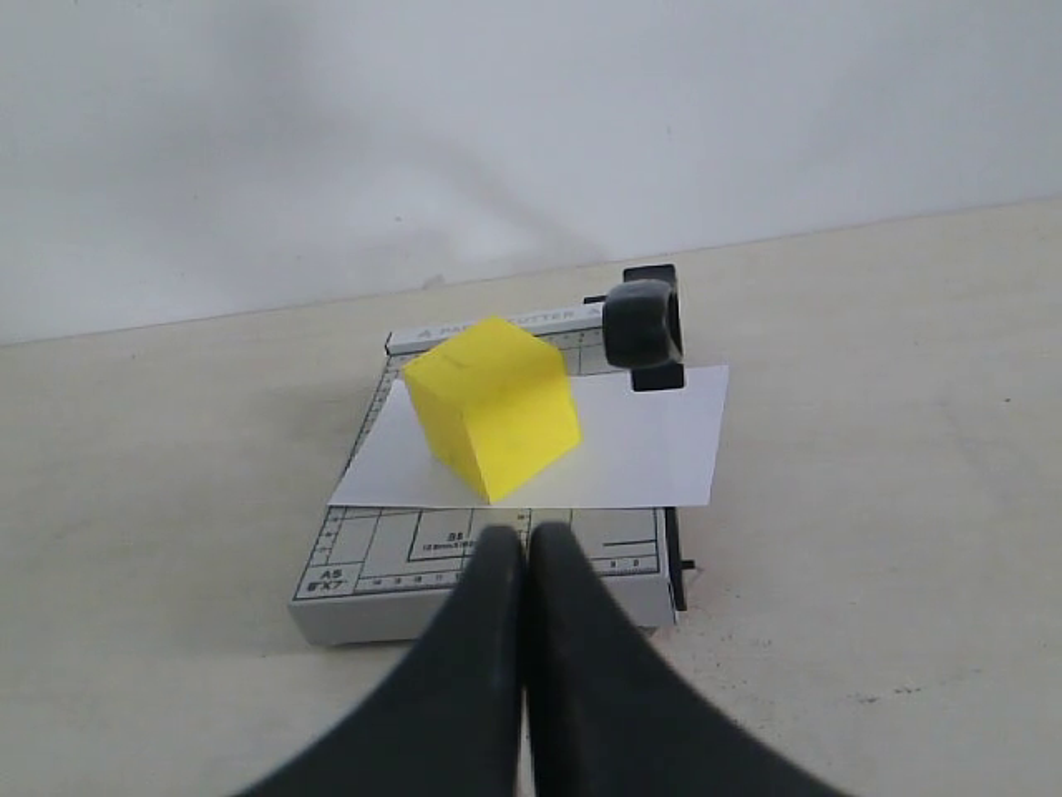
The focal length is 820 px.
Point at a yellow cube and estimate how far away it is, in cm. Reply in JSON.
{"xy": [488, 391], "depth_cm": 38.9}
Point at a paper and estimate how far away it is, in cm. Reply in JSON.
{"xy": [647, 449], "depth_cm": 42.1}
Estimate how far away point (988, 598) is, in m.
0.353
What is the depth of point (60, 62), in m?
0.624
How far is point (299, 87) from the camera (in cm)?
61.6
